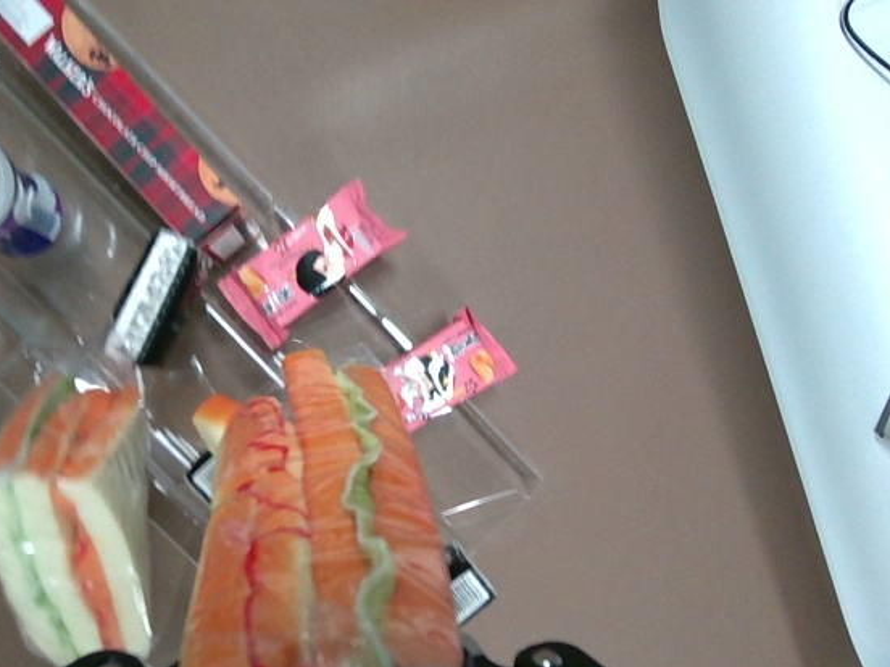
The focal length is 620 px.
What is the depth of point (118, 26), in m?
0.458
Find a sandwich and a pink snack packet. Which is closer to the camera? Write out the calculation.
Sandwich: pixel (320, 635), depth ≈ 9.0 cm
Pink snack packet: pixel (284, 281), depth ≈ 40.7 cm
Compare the depths: 9.0 < 40.7
Closer to the camera: sandwich
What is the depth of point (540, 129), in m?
0.492
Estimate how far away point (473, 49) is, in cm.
48.6
